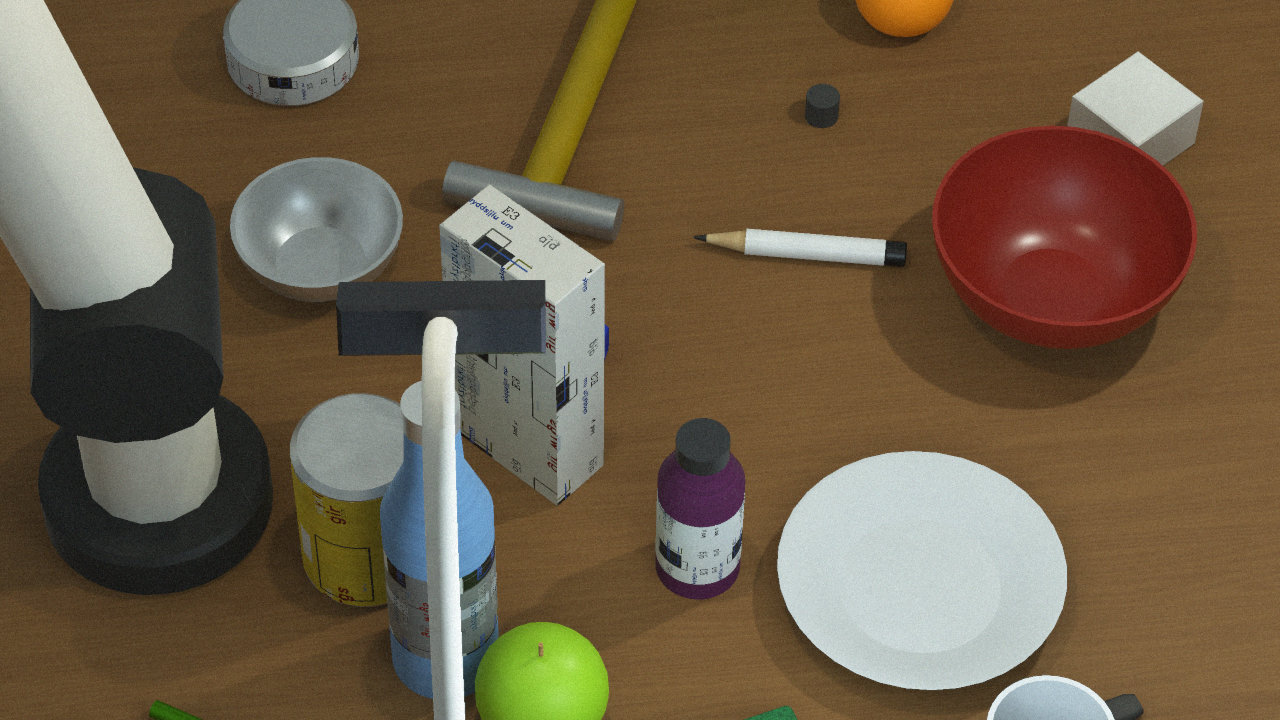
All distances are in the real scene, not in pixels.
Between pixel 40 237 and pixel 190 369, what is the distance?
0.117 m

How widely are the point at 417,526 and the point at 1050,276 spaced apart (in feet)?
1.635

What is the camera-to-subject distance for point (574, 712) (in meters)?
1.763

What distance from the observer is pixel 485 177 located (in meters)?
2.033

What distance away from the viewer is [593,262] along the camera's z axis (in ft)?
5.853

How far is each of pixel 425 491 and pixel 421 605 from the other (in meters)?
0.391

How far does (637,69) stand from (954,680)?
1.675ft

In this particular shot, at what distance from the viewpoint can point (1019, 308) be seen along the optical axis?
2002 millimetres

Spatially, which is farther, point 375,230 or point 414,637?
point 375,230

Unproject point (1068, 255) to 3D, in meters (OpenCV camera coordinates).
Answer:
(0.264, -0.064, 2.028)

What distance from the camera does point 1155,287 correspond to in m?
1.987

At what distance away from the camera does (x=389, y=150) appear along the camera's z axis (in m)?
2.081

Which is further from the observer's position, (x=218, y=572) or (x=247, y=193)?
(x=247, y=193)

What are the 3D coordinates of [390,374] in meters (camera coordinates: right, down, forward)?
(-0.149, 0.009, 1.969)

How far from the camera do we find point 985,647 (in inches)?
72.51

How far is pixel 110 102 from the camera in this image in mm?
2104
